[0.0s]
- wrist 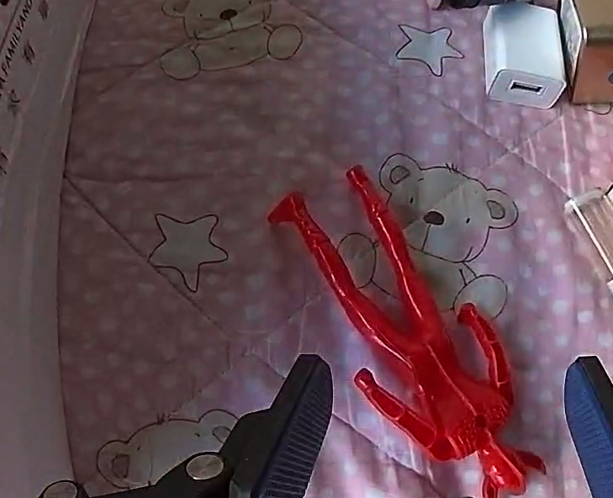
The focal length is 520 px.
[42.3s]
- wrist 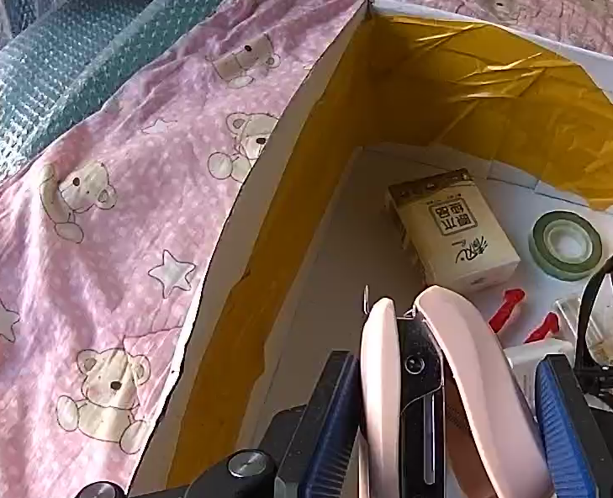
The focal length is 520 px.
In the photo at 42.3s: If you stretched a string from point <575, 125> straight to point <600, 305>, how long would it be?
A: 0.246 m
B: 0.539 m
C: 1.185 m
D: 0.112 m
D
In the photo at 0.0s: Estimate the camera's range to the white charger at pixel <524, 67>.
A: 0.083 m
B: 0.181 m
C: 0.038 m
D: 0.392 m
B
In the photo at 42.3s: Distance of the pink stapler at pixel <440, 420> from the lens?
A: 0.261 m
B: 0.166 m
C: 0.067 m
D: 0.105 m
D
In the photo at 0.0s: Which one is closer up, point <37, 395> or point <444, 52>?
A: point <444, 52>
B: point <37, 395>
B
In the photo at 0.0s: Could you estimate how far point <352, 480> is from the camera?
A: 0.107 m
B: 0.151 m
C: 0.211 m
B
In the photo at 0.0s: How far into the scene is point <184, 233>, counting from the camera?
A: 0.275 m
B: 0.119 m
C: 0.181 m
C
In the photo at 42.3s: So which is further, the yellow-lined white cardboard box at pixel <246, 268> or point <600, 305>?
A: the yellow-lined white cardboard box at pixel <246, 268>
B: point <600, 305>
B
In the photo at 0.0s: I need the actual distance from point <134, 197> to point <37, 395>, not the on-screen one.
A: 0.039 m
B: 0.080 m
B
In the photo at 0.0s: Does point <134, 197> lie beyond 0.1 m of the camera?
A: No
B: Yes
B
